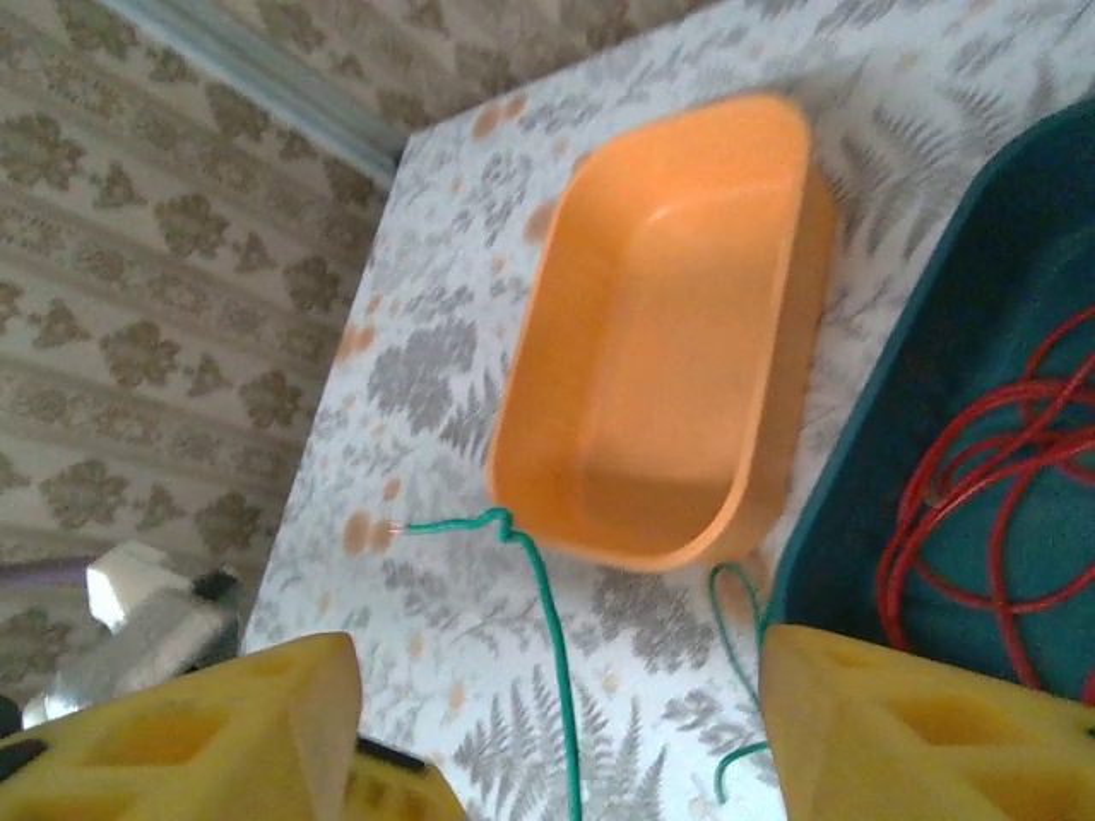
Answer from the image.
**Question:** Grasp planning: width of the orange tray at (668, 308)?
**Answer:** 0.163 m.

